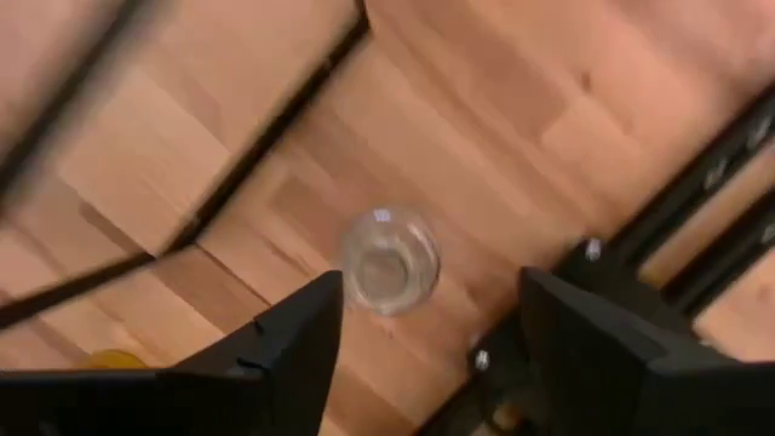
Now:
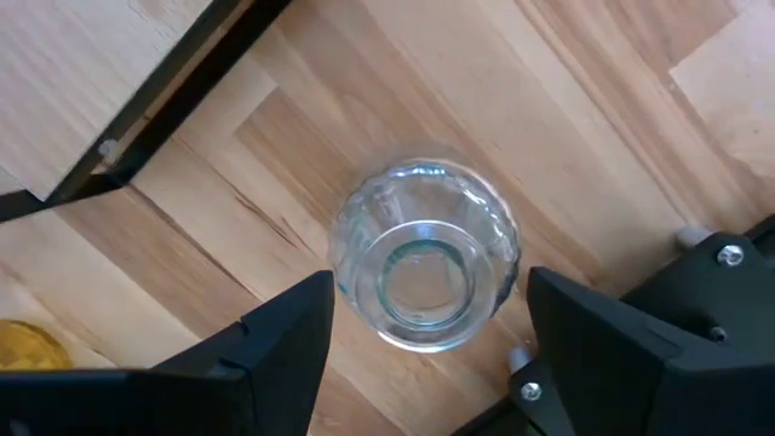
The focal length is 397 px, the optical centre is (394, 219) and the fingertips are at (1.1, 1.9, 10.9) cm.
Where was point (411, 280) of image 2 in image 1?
[378, 275]
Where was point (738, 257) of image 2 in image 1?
[597, 252]
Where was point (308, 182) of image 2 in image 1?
[316, 231]
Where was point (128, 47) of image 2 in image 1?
[205, 159]
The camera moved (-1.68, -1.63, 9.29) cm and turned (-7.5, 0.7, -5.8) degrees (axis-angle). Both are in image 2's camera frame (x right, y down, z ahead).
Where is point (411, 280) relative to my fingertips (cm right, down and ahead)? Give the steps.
Same point in image 1: (378, 275)
Lens distortion: small
Corrected for the turn = (378, 275) rotated by (7.5, -0.7, 5.8) degrees = (370, 221)
Parallax in y = 221 - 280 = -59 px
Pixels from centre = 221 - 219 = 2 px
Depth = (focal length * move down - pixels from centre * move ahead) / parallax = (397 * (-1.63) - 2 * 9.29) / (-59) = (-647.11 - 18.58) / (-59) = -665.69 / (-59) = 11.3 cm
Right of the camera = (x - centre x) * depth / focal length = (411 - 394) * 11.3 / 397 = 0.5 cm
Down from the camera = (y - centre y) * depth / focal length = (280 - 219) * 11.3 / 397 = 1.7 cm
From the fingertips = (right, down, depth) - fingertips = (0.5, 1.7, 11.3) - (1.1, 1.9, 10.9) = (-0.6, -0.2, 0.4) cm
Would the fingertips close on that exact spot? yes
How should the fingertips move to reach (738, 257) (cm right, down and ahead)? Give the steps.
Same point in image 1: (597, 252)
Lens distortion: small
Corrected for the turn = (597, 252) rotated by (7.5, -0.7, 5.8) degrees = (588, 220)
Parallax in x = 588 - 738 = -150 px
Pixels from centre = 588 - 394 = 194 px
Depth = (focal length * move right - pixels from centre * move ahead) / parallax = (397 * (-1.68) - 194 * 9.29) / (-150) = (-666.96 - 1802.26) / (-150) = -2469.22 / (-150) = 16.5 cm
Right of the camera ≈ 14.5 cm
Down from the camera ≈ 1.6 cm
From the fingertips = (right, down, depth) - fingertips = (14.5, 1.6, 16.5) - (1.1, 1.9, 10.9) = (13.4, -0.3, 5.6) cm
Would the fingertips close on that exact spot? no
